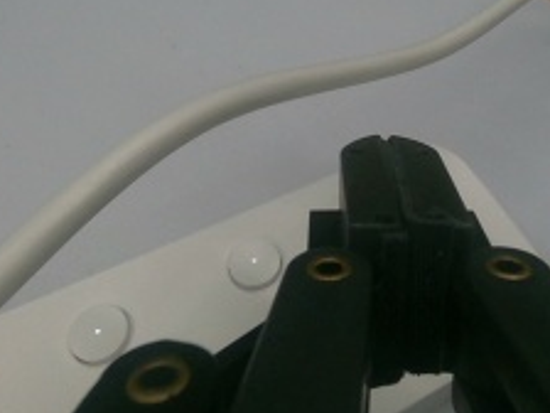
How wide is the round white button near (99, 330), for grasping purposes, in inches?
0.6 inches

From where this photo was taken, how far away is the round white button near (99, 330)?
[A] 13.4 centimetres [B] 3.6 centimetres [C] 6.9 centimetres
A

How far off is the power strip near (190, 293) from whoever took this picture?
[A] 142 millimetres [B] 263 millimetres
A

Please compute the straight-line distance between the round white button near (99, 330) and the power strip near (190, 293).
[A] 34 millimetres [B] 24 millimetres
B

